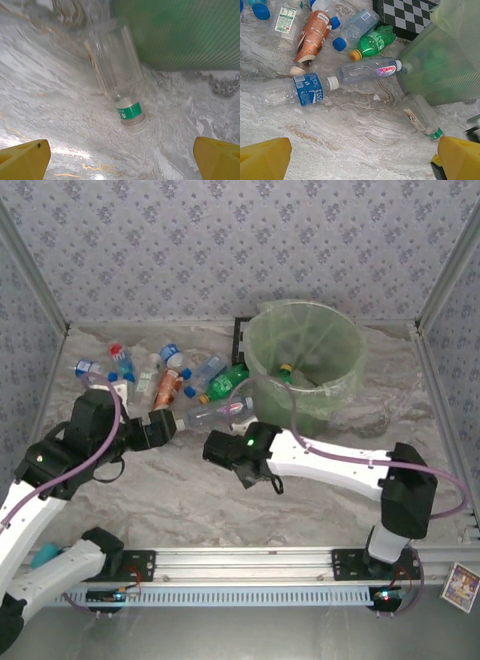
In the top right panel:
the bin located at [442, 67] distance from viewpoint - 34 centimeters
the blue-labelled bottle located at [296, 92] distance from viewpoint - 28 centimeters
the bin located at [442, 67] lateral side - right
